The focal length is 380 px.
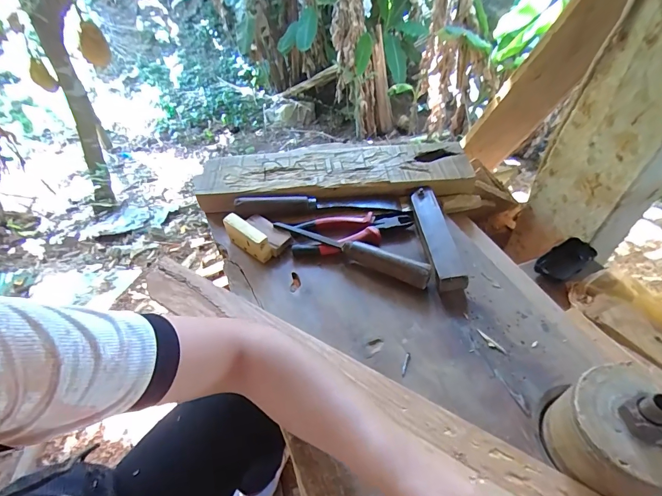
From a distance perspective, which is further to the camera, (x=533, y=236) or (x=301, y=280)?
(x=533, y=236)

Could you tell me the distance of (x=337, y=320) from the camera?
1.611 ft

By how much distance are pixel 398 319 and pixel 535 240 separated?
0.458 metres

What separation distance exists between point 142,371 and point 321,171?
0.444 metres

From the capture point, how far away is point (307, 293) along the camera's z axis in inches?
20.71

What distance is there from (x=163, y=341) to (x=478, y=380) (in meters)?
0.332

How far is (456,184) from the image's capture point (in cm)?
62.9

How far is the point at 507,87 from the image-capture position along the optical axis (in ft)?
2.533

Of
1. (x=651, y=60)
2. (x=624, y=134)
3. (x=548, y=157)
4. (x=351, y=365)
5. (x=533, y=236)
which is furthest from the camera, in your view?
(x=533, y=236)

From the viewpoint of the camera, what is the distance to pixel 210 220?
0.638 meters

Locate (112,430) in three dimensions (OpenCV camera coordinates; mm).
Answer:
(-648, 544, 1129)

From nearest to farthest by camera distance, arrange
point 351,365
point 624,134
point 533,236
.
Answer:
point 351,365 → point 624,134 → point 533,236

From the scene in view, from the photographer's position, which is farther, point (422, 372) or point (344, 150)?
point (344, 150)

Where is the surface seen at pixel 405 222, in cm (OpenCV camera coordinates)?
(11.6, -4.0, 59.3)

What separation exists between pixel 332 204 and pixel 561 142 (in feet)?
1.358

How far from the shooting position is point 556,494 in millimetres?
344

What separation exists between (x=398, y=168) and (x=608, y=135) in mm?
319

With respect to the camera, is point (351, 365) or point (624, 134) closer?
point (351, 365)

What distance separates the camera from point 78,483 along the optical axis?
0.479m

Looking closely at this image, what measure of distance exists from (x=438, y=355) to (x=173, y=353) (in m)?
0.293

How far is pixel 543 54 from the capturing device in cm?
69.9

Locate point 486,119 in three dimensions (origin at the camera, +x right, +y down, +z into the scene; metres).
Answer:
(0.347, -0.287, 0.849)

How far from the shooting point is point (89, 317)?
29.2 centimetres
